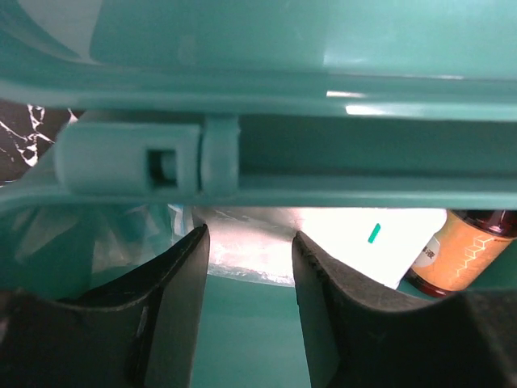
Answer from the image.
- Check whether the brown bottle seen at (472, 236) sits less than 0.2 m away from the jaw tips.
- yes
